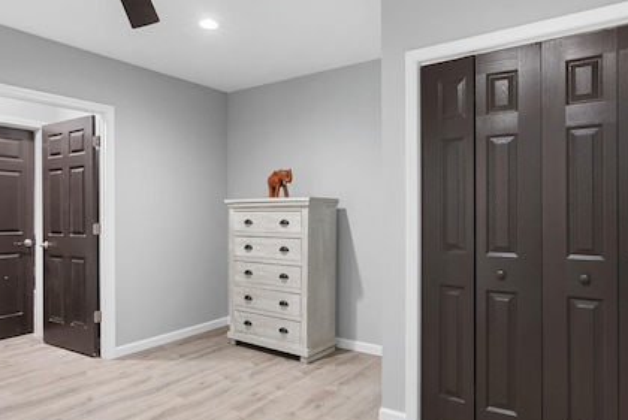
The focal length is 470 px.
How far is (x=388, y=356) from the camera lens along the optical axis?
2.66 meters

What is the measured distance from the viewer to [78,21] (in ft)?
10.3

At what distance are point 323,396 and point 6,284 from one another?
3.43 metres

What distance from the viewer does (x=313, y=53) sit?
3.82m

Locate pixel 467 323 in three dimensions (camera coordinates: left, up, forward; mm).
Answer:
(-787, -584, 2407)

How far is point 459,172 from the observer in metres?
2.42

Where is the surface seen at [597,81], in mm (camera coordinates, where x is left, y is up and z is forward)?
(-1247, 566, 2072)

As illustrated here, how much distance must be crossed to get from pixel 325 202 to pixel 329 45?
1.26 meters

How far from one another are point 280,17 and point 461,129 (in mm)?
1478

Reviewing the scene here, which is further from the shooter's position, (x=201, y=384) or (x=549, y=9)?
(x=201, y=384)

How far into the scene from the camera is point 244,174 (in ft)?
16.1

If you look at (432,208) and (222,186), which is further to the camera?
(222,186)

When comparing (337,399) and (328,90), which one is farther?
(328,90)

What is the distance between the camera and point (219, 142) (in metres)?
4.91

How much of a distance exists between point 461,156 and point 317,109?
218 cm

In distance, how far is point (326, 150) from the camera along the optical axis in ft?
14.1

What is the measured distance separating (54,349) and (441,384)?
345cm

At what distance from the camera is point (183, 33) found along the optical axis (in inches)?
132

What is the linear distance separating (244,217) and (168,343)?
4.55 ft

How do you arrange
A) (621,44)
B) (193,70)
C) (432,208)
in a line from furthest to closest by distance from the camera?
(193,70)
(432,208)
(621,44)

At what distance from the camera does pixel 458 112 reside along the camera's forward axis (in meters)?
2.43

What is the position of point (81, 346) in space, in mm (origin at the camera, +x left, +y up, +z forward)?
(1991, -1165, 3985)

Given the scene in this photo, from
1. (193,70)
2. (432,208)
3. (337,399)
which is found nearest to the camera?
(432,208)
